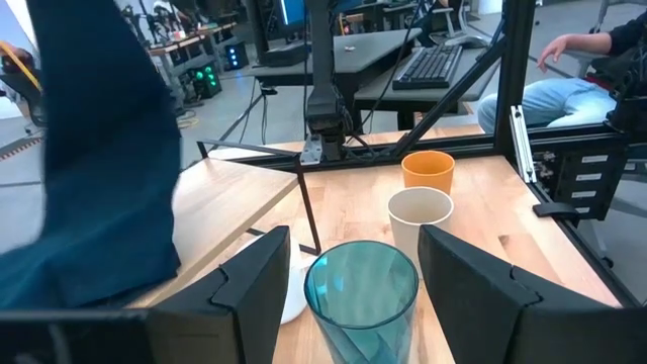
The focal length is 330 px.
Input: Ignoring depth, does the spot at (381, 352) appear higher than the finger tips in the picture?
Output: No.
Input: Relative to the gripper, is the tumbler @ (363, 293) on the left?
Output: No.
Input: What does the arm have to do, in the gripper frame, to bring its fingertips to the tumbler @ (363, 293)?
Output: Right by 24 mm, down by 143 mm, forward by 156 mm.
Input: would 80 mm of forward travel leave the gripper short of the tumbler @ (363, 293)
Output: Yes.
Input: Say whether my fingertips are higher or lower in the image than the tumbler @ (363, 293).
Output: Higher.
